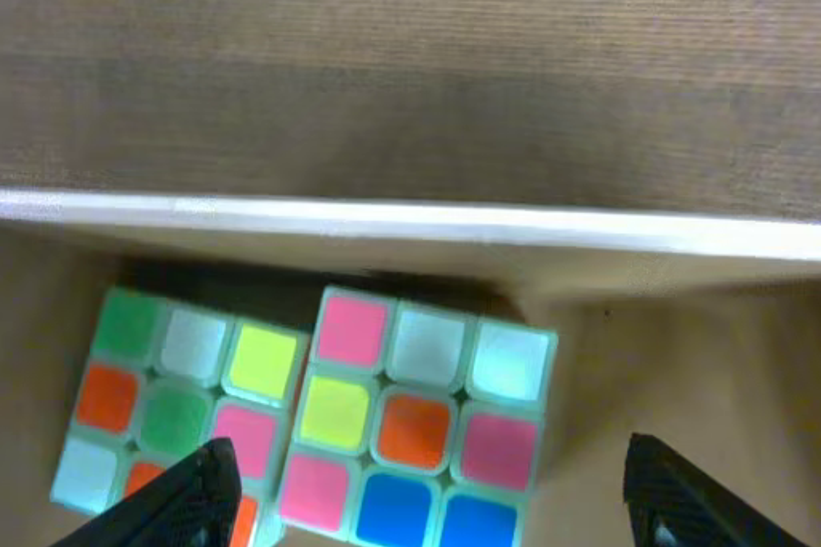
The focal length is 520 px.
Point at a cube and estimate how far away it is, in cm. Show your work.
Position in the image: (356, 312)
Edges: (344, 371), (360, 292)
Apparent size = √((360 − 344)² + (371 − 292)²) = 81 px
True size ≈ 1.9 cm
Depth = focal length × true size ÷ apparent size = 520 × 1.9 ÷ 81 = 12.2 cm
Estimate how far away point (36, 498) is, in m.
0.122
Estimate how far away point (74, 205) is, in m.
0.091
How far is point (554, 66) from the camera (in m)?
0.186
